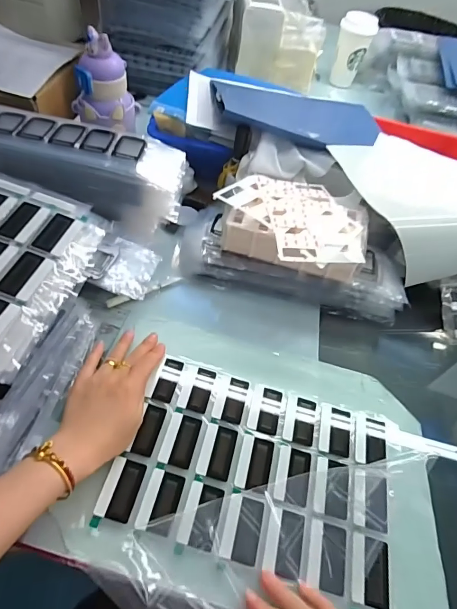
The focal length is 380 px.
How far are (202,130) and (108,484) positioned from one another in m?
0.528

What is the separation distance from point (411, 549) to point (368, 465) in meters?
0.080

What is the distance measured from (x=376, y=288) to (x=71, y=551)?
0.457 meters

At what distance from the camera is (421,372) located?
59.70 inches

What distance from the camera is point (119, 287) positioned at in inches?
18.34

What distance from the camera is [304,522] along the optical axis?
14.88 inches

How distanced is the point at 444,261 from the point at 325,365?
224mm

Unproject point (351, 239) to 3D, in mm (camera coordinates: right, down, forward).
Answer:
(160, -86, 500)

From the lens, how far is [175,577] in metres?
0.339

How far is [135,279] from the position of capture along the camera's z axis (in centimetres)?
47.8

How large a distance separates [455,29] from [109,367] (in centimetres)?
276.5

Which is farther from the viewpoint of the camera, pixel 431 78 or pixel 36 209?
pixel 431 78

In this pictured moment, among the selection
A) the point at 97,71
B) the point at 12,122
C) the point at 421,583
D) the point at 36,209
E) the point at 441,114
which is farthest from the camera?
the point at 441,114

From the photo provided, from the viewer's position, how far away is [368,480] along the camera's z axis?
0.412m

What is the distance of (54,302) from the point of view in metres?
0.386

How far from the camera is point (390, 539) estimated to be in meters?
0.383

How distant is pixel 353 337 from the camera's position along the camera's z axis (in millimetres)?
1606

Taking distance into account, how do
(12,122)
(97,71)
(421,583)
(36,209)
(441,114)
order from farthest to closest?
(441,114)
(97,71)
(12,122)
(36,209)
(421,583)

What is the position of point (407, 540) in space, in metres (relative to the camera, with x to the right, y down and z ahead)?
(0.176, 0.232, 0.386)

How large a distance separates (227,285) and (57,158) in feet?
0.905

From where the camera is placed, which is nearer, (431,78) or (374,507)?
(374,507)

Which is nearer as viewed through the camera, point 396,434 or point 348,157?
point 396,434

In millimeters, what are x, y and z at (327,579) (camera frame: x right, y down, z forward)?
(89, 248, 352)
